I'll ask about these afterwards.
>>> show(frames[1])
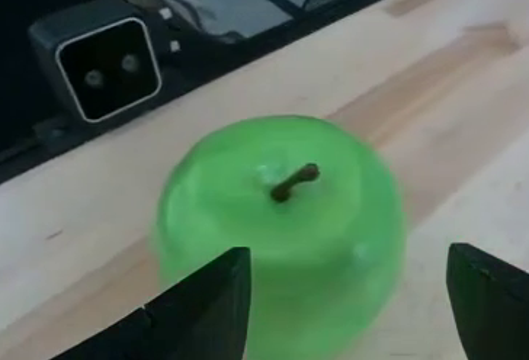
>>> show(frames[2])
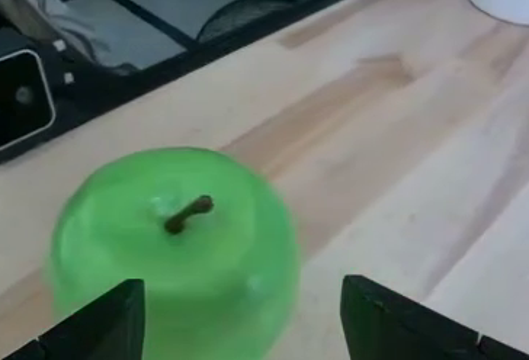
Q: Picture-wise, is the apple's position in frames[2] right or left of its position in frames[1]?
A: Left.
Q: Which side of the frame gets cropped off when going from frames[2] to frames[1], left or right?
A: Right.
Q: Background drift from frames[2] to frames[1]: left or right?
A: Right.
